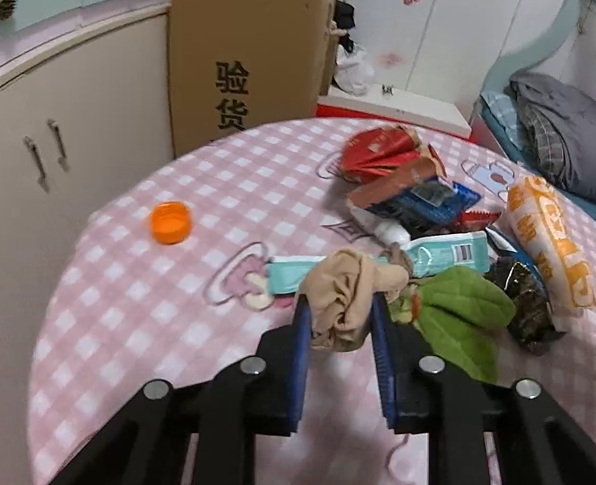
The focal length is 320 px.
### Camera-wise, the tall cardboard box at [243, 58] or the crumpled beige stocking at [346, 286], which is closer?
the crumpled beige stocking

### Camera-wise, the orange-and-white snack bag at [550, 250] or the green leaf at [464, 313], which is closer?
the green leaf

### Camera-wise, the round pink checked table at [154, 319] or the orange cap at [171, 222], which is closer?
the round pink checked table

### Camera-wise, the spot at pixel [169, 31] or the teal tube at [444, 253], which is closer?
the teal tube at [444, 253]

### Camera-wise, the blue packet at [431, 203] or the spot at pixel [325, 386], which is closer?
the spot at pixel [325, 386]

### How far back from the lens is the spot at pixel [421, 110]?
122.8 cm

